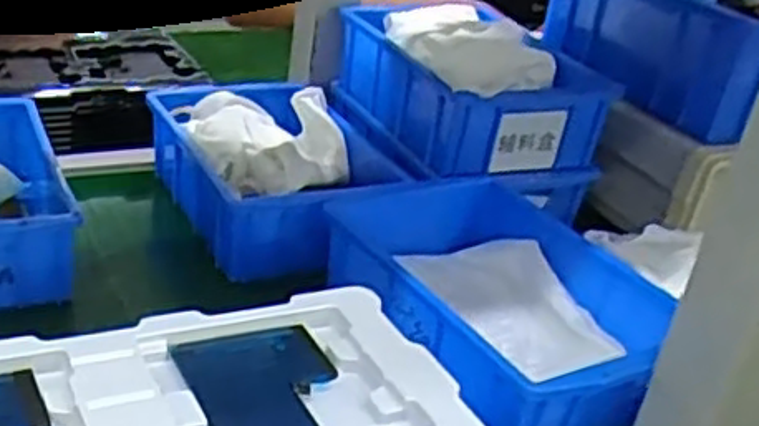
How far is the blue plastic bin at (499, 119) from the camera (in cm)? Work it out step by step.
Opposite edges: (339, 58), (601, 135)
Actual span ≈ 20.9 cm
Span in pixels = √((601 − 339)² + (135 − 58)²) = 273 px
Focal length ≈ 950 px
Distance = focal length × actual span / span in pixels = 950 × 20.9 / 273 = 72.7 cm
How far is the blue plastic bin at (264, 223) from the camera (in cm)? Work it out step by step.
Opposite edges: (160, 180), (413, 180)
Actual span ≈ 18.7 cm
Span in pixels = 413 − 160 = 253 px
Distance = focal length × actual span / span in pixels = 950 × 18.7 / 253 = 70.2 cm
